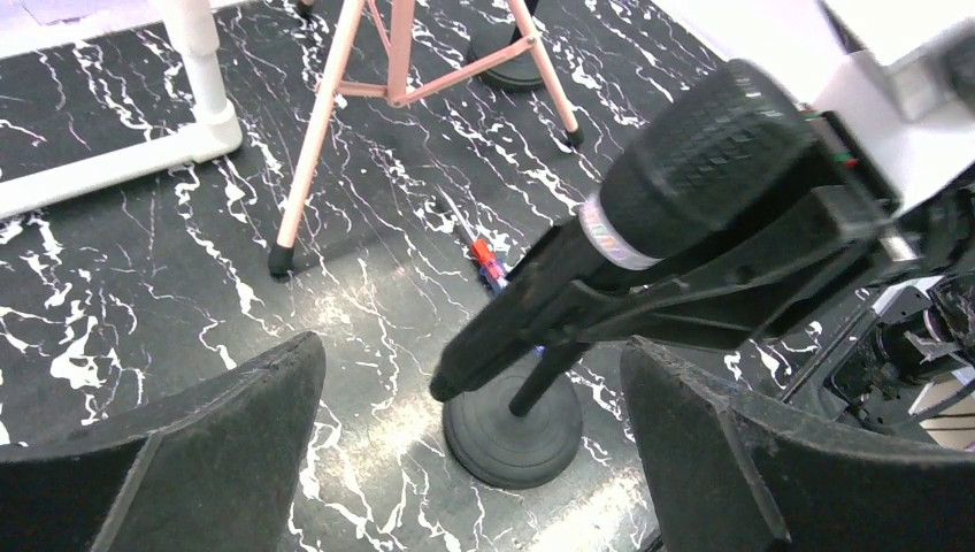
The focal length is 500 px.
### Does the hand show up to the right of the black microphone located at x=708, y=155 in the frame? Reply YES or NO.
NO

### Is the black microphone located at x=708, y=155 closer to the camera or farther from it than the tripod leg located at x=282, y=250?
closer

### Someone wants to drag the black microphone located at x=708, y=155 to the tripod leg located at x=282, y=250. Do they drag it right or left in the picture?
left

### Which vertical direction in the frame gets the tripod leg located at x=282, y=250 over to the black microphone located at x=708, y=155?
up

